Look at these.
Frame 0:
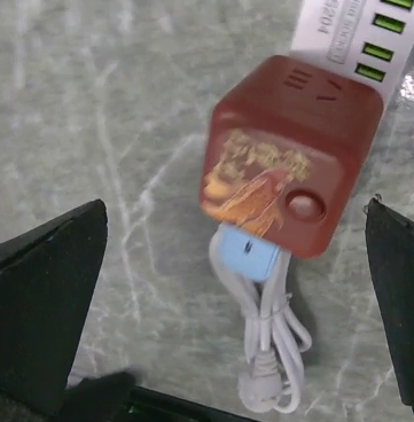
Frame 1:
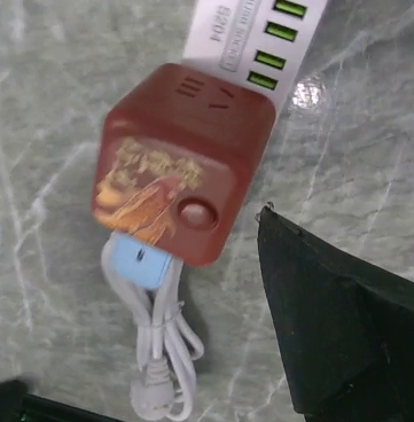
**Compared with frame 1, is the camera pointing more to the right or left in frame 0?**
Left.

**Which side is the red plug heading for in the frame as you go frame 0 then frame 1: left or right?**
Left.

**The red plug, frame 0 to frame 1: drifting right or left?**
Left.

